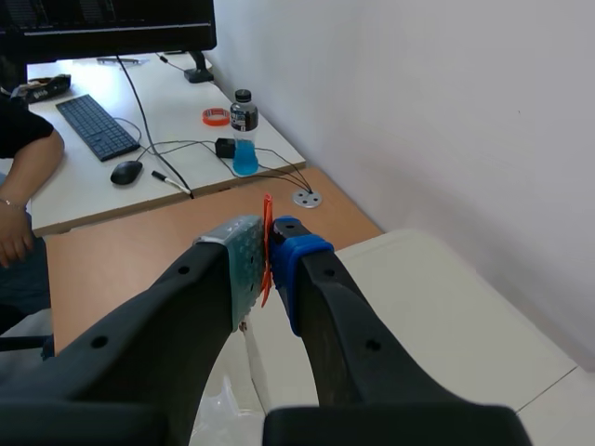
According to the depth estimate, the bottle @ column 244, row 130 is 923 mm from the camera.
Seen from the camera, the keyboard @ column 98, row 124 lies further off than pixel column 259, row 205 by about 187 mm.
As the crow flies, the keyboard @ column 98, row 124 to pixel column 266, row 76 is 546 mm.
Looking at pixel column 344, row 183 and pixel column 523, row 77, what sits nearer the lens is pixel column 523, row 77.
